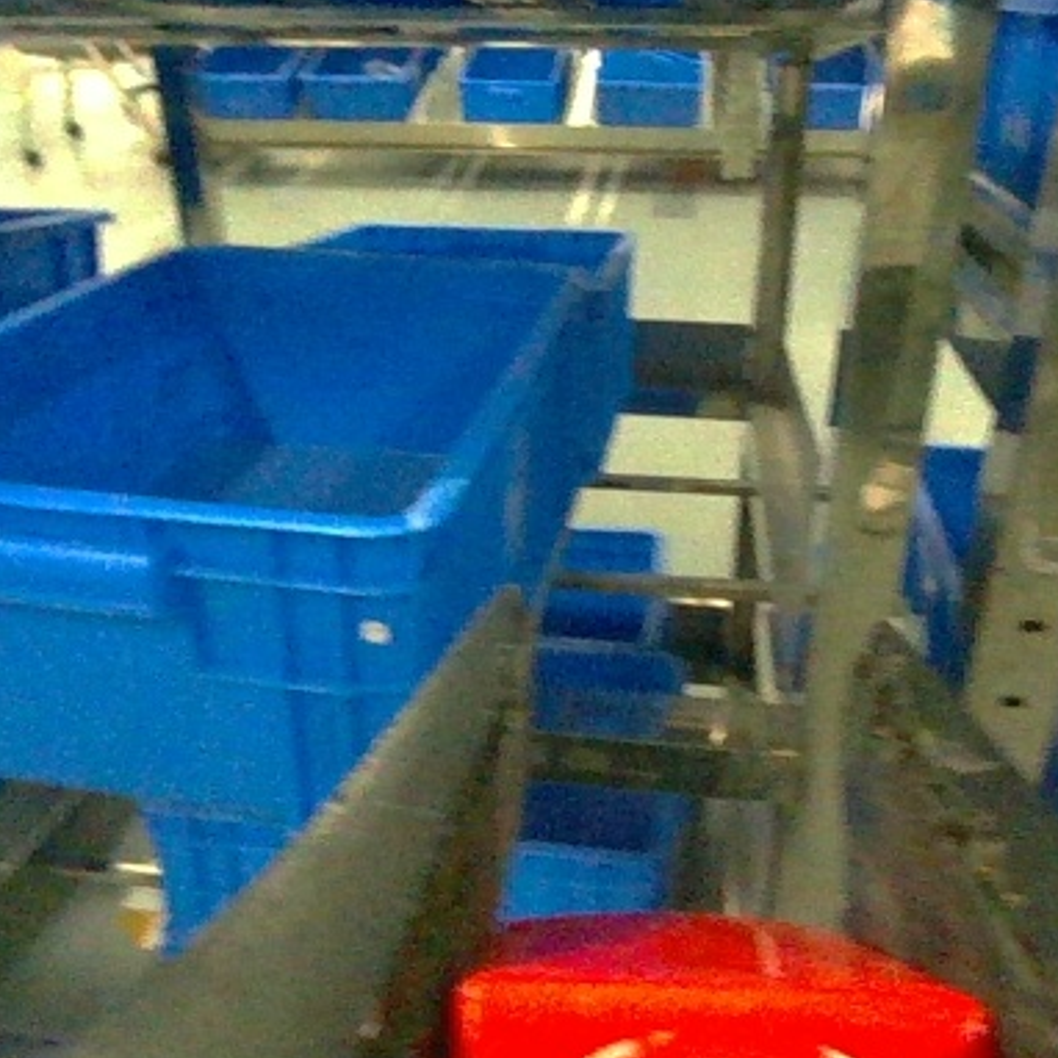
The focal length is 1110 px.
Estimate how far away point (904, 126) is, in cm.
43.0
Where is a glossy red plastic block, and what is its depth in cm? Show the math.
Location: (627, 998)
Opposite edges: (455, 1001), (976, 1001)
Apparent span = 976 - 455 = 521 px
True span ≈ 3.1 cm
Depth = focal length · true span / apparent span = 1110 · 3.1 / 521 = 6.6 cm
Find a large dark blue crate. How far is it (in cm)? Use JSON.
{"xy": [148, 541], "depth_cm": 43.9}
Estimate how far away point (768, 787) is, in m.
0.609
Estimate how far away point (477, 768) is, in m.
0.076
